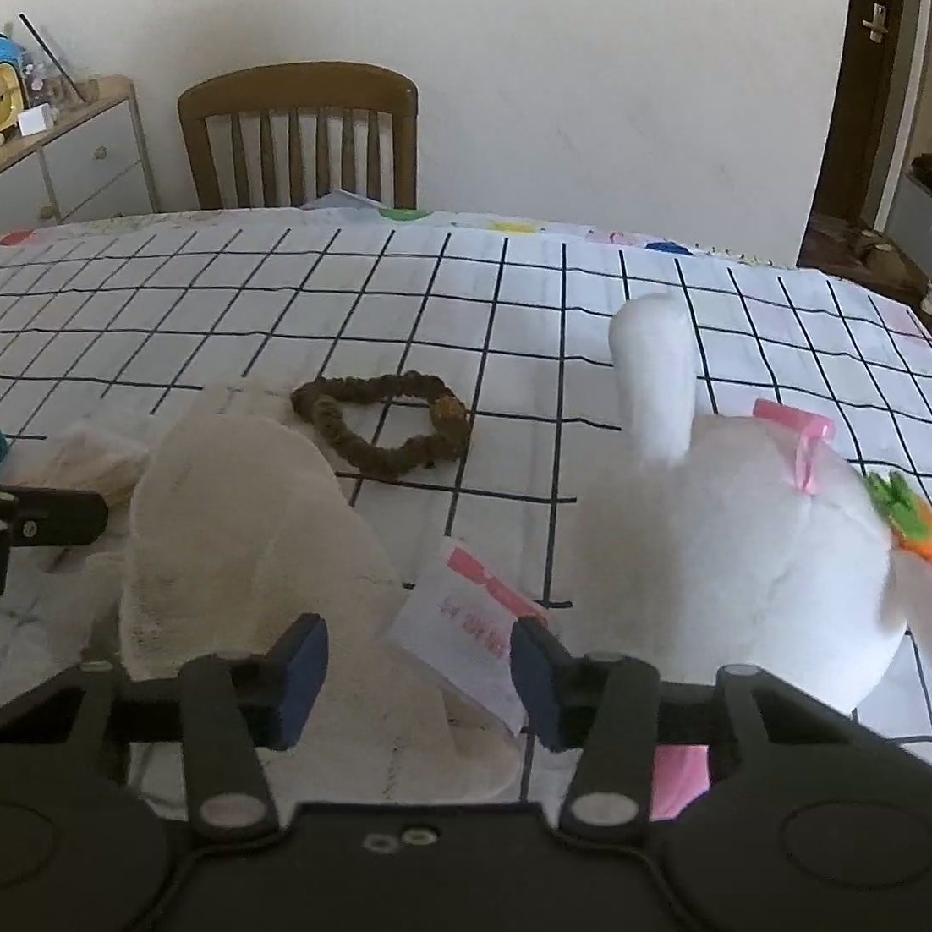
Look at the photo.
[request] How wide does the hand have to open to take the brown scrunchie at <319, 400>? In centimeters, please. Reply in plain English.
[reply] The real-world width of the brown scrunchie at <319, 400> is close to 6.2 cm.
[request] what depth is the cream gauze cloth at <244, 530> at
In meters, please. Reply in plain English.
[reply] Seen from the camera, the cream gauze cloth at <244, 530> lies at a depth of 0.181 m.
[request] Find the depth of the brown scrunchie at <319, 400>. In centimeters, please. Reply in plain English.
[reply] Relative to the camera, the brown scrunchie at <319, 400> sits at a depth of 26.1 cm.
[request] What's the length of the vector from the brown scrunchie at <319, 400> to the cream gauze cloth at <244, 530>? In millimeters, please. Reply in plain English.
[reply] As the crow flies, the brown scrunchie at <319, 400> to the cream gauze cloth at <244, 530> is 94 mm.
